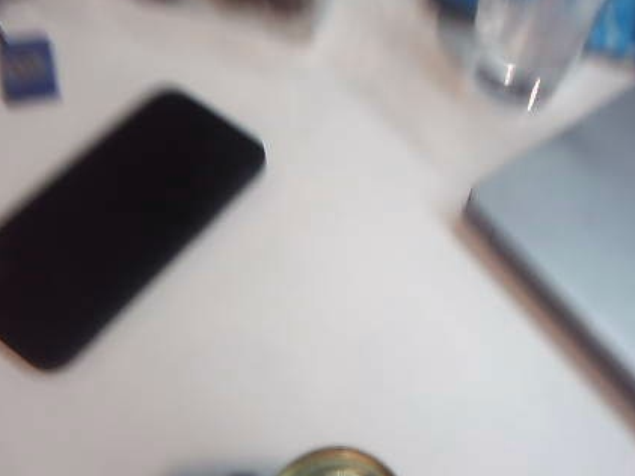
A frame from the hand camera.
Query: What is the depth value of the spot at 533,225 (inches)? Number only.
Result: 13.9
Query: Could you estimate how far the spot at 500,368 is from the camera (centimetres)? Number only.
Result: 33.6
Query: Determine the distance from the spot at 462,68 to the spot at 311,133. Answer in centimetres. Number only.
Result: 11.1
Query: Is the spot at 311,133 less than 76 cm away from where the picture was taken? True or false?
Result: True
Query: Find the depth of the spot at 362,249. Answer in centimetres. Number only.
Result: 37.0
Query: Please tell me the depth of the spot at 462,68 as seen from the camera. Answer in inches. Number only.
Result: 17.2
